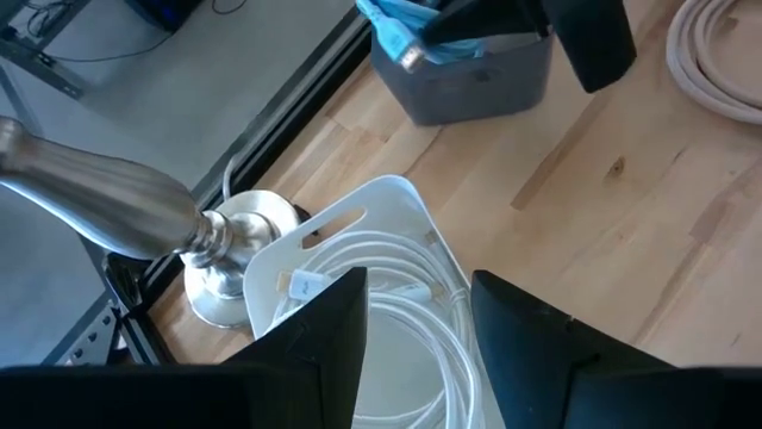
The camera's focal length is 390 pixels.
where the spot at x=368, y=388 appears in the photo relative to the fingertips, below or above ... below
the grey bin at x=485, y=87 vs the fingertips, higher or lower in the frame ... higher
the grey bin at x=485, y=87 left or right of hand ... right
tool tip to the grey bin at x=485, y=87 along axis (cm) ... 22.3
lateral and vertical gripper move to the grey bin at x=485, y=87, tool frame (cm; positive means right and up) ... (6.8, 4.8)
